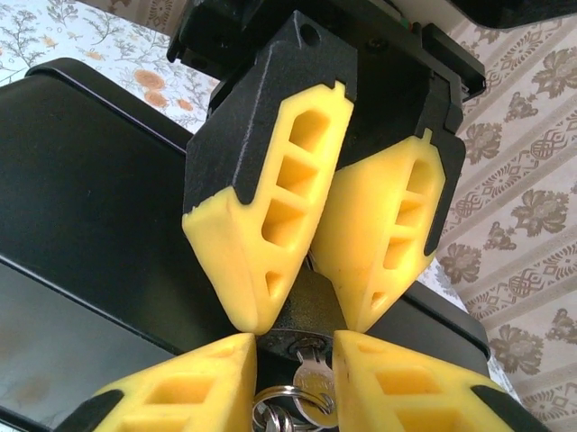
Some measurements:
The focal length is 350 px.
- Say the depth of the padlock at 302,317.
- Depth: 94 mm.
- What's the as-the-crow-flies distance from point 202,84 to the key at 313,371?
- Roughly 517 mm.
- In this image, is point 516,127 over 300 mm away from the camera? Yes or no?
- Yes
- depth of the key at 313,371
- The camera is 92 mm from the key at 313,371.
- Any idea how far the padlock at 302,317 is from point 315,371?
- I'd say 14 mm.
